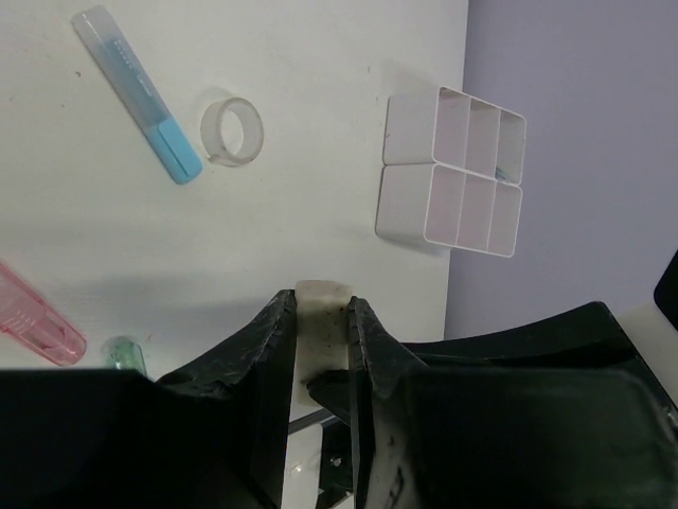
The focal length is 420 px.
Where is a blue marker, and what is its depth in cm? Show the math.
Location: (95, 25)
Edge pixels: (124, 103), (153, 85)
Apparent size = √((153 - 124)² + (103 - 85)²) = 34 px
Physical size ≈ 2.2 cm
Distance from the camera = focal length · physical size / apparent size = 420 · 2.2 / 34 = 27.2 cm
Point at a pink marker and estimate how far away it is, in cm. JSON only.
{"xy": [29, 318], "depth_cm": 23.1}
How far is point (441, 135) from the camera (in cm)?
53.5
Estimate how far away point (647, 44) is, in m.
0.60
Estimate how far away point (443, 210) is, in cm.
52.4
